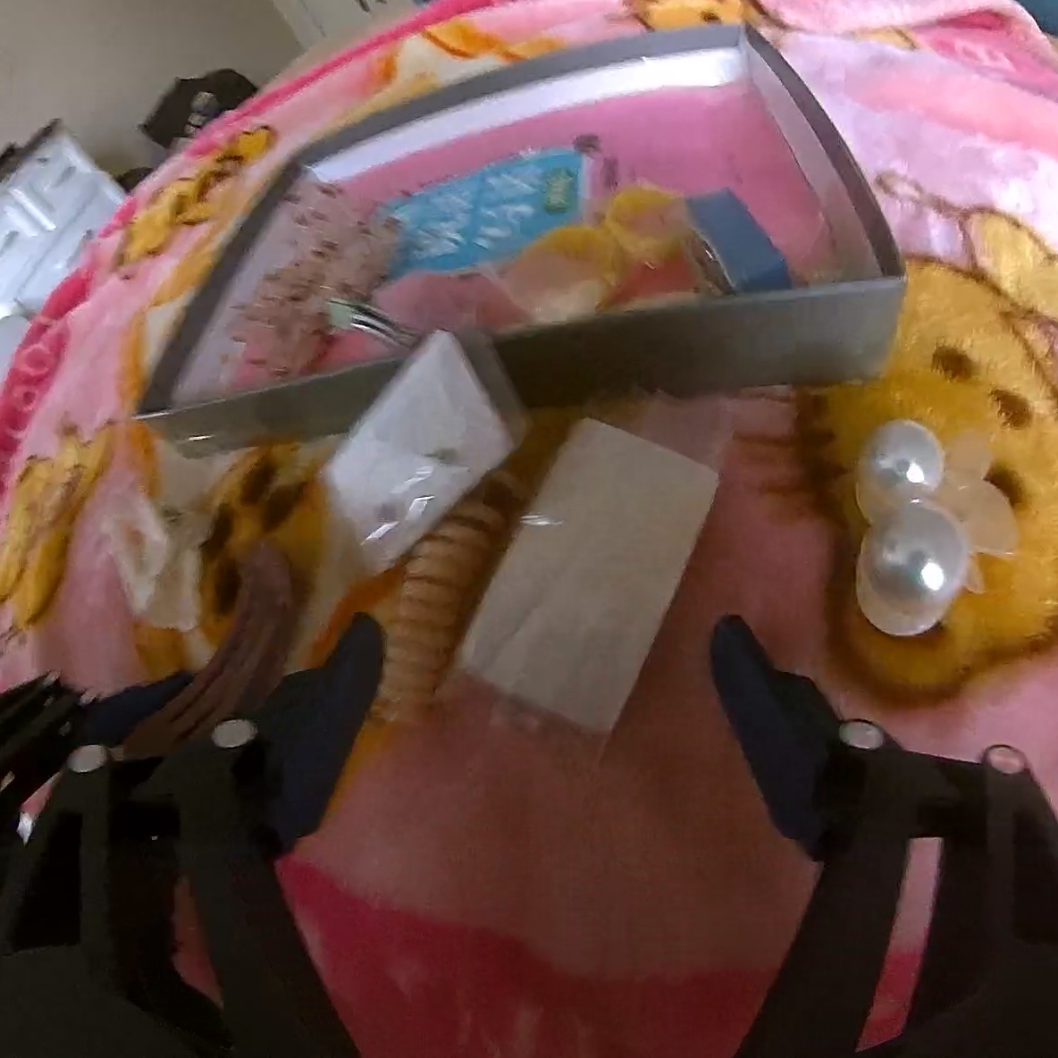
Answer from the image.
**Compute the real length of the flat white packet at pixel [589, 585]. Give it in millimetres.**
Around 69 millimetres long.

